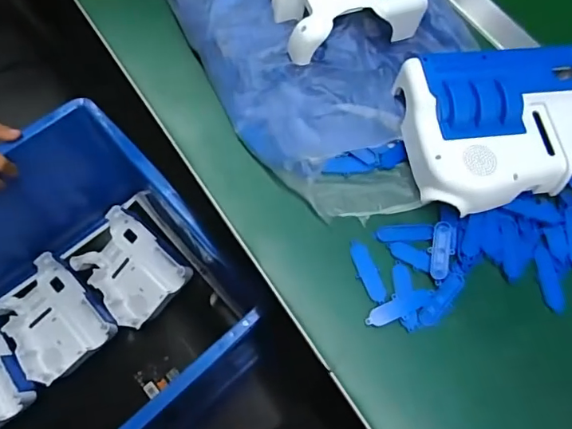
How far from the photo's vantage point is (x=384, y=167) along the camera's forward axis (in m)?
0.45

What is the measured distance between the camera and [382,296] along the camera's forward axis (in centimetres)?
40.6

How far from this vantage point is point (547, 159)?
41.8 centimetres

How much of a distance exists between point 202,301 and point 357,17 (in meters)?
0.60

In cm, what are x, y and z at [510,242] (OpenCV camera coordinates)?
(20.1, 2.5, 42.6)

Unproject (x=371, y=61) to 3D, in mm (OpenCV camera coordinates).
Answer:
(86, -154, 482)

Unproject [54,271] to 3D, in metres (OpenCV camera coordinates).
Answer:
(-0.423, 0.104, 0.889)

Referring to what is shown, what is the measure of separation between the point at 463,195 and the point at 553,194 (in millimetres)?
100

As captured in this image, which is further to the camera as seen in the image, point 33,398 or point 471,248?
point 33,398

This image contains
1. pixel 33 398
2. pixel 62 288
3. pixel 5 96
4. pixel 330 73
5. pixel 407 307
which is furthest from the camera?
pixel 5 96

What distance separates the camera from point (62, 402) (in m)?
0.83

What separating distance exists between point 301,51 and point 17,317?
718mm

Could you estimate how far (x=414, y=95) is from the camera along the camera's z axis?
420 mm

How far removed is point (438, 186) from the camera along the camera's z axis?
1.332 feet

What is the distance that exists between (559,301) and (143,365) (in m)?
0.68

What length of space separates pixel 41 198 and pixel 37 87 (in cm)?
57.7

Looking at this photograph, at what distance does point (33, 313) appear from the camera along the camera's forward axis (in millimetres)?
866

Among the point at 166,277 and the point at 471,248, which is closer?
the point at 471,248

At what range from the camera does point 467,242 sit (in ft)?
1.38

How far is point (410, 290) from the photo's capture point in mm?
408

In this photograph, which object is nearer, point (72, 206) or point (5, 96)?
point (72, 206)

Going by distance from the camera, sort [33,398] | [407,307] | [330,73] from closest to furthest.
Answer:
1. [407,307]
2. [330,73]
3. [33,398]

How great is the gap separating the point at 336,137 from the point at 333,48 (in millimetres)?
96
